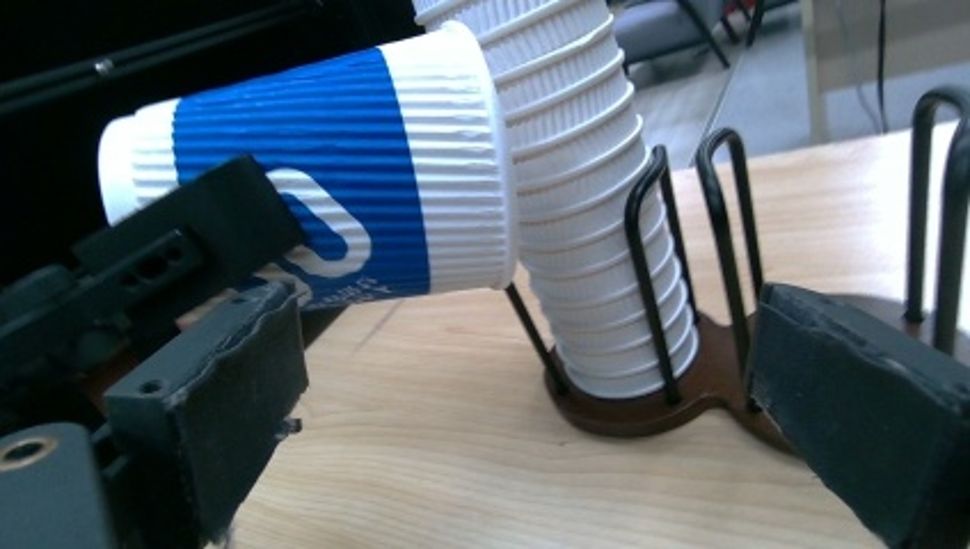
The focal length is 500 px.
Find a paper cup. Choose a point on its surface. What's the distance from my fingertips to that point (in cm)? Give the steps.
Where the fingertips would meet: at (522, 312), depth ≈ 11.2 cm
Paper cup: at (369, 129), depth ≈ 11.4 cm
Forward = object depth − fingertip depth = 11.4 − 11.2 = 0.2 cm
Right of the fingertips ≈ -3.5 cm
Down from the fingertips ≈ -4.2 cm
Total distance = √(forward² + right² + down²) = √(0.2² + (-3.5)² + (-4.2)²) = 5.5 cm
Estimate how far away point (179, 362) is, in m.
0.06
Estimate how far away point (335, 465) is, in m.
0.33
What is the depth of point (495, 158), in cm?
11.9
